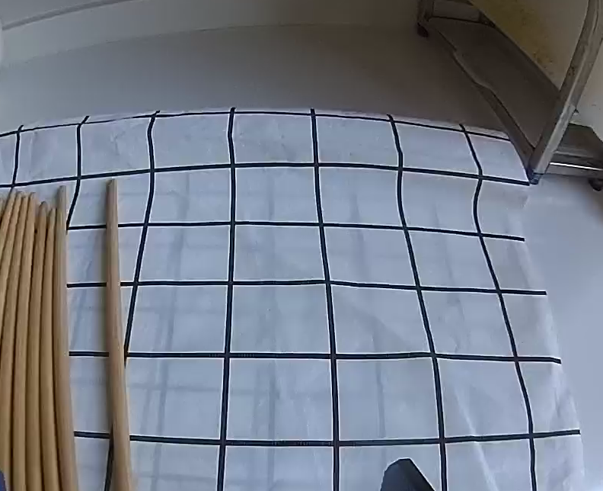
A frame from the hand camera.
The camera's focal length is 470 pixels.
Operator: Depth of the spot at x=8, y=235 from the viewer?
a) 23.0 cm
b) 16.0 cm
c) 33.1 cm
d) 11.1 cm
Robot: a)
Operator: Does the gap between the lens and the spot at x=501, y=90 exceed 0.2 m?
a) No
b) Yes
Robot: b)
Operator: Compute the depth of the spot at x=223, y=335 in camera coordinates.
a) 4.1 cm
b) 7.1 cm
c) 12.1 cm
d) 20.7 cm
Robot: d)
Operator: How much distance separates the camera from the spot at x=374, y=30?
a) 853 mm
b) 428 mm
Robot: b)
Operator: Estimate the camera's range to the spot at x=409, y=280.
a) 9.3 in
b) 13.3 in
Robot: a)
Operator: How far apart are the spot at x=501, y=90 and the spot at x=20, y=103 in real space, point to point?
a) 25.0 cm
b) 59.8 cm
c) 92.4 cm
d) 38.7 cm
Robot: d)
